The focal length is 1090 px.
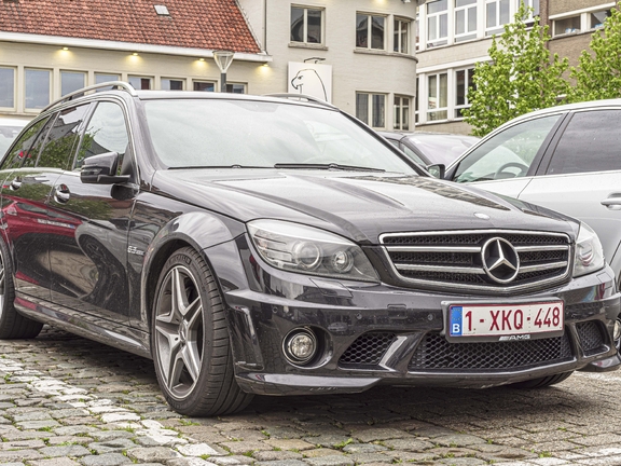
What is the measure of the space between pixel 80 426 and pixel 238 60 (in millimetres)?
34957

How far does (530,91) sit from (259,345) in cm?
3538

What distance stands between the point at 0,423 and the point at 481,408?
2.24m

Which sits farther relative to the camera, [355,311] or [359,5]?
[359,5]

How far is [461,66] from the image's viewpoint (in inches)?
2070

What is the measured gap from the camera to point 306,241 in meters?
4.52

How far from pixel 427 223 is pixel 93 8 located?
34.6 m

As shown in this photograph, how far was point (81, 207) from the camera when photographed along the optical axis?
6.11m

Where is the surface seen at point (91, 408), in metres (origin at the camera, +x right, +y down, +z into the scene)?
(-1.04, 0.83, 5.16)

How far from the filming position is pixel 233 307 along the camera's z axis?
4.58 meters

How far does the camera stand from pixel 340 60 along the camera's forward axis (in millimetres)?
40886

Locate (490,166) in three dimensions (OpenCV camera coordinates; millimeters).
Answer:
(1299, -480, 7922)

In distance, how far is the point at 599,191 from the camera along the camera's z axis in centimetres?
691

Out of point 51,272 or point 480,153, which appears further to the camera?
point 480,153

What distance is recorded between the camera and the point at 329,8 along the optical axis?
134 feet

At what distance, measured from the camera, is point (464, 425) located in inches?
191

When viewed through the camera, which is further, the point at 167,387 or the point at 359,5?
the point at 359,5

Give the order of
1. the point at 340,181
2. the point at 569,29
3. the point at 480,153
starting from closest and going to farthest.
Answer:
the point at 340,181 < the point at 480,153 < the point at 569,29

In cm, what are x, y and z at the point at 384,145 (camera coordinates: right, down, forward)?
(45, -54, 670)

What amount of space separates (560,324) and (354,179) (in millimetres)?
1326

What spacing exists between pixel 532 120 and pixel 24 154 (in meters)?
3.60

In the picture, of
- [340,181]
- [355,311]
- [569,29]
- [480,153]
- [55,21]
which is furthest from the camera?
[569,29]

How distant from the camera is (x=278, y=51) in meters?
39.7
